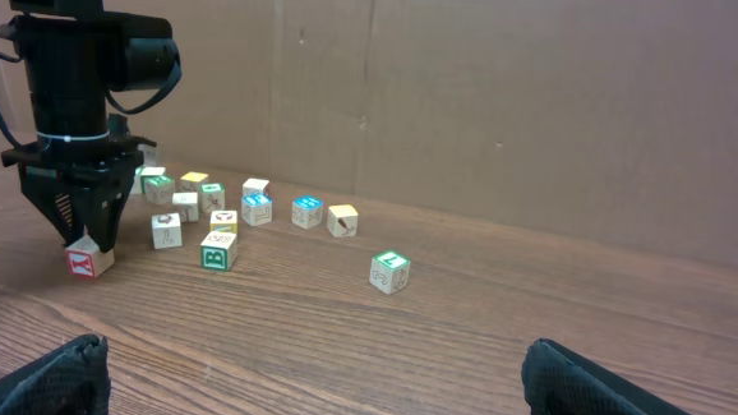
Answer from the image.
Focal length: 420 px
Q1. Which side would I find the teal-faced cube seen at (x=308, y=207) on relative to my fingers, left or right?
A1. left

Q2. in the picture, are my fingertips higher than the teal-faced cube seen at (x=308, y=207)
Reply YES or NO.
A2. NO

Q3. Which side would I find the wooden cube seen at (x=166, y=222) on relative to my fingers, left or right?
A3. left

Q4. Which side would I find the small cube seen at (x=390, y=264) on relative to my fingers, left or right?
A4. right

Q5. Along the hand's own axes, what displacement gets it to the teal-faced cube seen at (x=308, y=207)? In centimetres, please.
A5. 2.5 cm left / 15.0 cm down / 41.0 cm forward

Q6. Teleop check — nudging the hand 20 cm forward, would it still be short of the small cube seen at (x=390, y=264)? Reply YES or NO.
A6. YES

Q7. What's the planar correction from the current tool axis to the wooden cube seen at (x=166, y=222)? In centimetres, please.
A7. 18.4 cm left / 14.1 cm down

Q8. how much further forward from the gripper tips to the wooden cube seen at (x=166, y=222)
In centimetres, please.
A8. about 34.8 cm

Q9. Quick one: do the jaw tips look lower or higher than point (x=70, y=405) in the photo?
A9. higher

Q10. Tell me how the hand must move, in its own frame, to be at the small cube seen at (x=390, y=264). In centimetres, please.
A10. 6.3 cm right / 15.6 cm down / 28.5 cm forward

